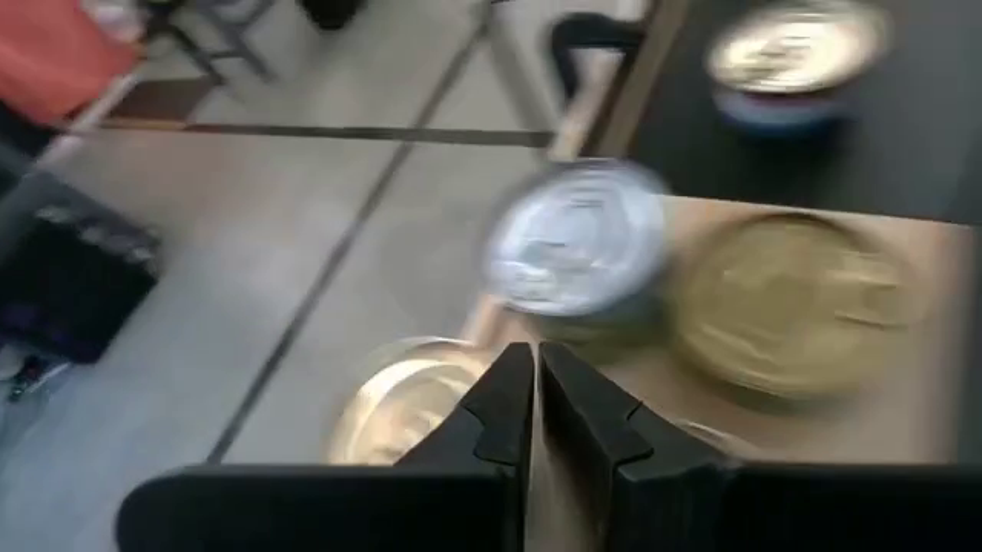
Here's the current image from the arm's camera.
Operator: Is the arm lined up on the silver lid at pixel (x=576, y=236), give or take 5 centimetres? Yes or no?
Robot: yes
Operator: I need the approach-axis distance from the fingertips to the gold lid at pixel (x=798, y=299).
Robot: approx. 8.7 centimetres
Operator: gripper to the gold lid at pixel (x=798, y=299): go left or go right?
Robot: right
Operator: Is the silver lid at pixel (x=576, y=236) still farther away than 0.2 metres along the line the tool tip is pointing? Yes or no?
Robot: no
